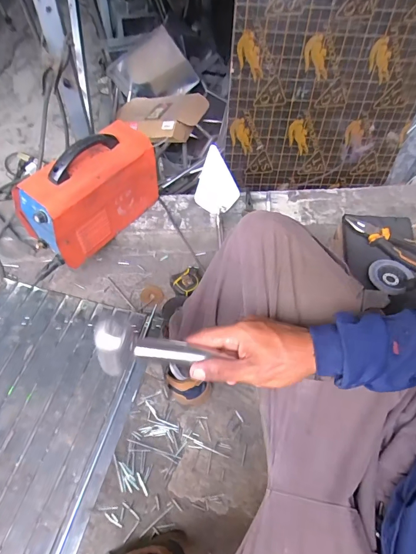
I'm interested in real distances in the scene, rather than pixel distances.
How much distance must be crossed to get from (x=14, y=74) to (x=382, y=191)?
204.5 cm

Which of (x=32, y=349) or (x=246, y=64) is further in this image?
(x=246, y=64)

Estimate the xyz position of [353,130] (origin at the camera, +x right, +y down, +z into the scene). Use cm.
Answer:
(43.6, -43.9, 106.6)

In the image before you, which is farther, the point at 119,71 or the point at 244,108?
the point at 119,71

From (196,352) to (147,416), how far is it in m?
0.50

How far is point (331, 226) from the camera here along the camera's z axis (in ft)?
3.35

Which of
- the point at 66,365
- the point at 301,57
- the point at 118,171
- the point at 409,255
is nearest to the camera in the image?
the point at 66,365

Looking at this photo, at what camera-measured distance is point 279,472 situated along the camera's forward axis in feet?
1.20

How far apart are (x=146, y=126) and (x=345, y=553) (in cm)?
135.3

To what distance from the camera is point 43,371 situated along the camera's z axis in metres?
0.45

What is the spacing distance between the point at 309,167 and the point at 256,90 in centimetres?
30.1

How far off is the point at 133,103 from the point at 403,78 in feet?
3.22

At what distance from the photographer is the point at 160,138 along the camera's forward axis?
53.25 inches

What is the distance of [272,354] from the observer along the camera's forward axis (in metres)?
0.34

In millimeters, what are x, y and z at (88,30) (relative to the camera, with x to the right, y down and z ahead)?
(-701, -1442, 2082)

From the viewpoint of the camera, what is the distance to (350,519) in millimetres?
318

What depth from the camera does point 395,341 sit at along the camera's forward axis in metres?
0.34

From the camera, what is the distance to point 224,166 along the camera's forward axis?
1.01 m

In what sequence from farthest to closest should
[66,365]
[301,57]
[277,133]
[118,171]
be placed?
[277,133]
[301,57]
[118,171]
[66,365]

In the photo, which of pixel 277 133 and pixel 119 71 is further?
pixel 119 71

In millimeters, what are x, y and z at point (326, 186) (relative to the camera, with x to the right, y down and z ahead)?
(393, -300, 1173)

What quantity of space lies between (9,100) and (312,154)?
1638 mm

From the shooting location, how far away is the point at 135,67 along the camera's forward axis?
1.51 meters
